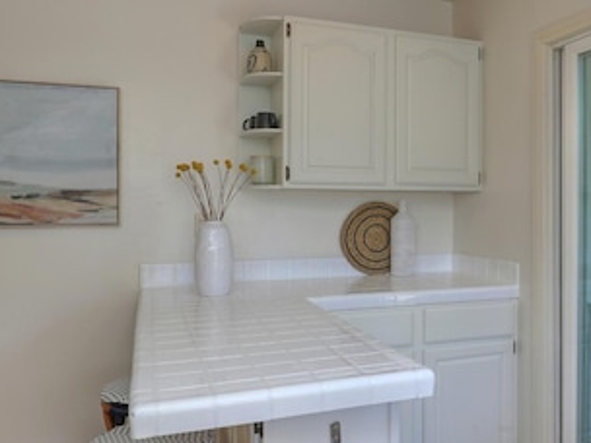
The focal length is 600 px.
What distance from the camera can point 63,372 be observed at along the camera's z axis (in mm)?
2828

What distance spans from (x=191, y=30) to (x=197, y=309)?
139 centimetres

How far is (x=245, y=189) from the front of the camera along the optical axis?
298 cm

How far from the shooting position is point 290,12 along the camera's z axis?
3.01 meters

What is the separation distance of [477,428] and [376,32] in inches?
74.0

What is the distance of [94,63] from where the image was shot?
284 cm

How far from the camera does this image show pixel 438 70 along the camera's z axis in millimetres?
2846

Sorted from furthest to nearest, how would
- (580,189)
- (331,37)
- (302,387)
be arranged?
1. (331,37)
2. (580,189)
3. (302,387)

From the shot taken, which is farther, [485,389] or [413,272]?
[413,272]

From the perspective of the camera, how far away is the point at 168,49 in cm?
290

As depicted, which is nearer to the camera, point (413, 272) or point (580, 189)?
point (580, 189)

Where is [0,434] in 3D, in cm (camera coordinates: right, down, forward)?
(-123, 91, 279)

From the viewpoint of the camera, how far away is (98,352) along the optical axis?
2.85 meters

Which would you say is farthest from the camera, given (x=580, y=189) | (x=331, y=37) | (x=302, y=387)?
(x=331, y=37)

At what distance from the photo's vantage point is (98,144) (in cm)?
281

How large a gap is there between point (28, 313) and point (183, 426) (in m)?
1.90

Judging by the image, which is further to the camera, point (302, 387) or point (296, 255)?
point (296, 255)

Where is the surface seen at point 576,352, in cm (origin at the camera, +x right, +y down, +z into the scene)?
(118, 55, 235)

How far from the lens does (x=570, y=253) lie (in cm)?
236

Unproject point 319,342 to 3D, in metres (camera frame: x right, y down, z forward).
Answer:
(0.07, 0.32, 1.59)

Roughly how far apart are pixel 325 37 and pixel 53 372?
1905 mm

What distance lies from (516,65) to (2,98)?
223cm

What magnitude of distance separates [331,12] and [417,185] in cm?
100
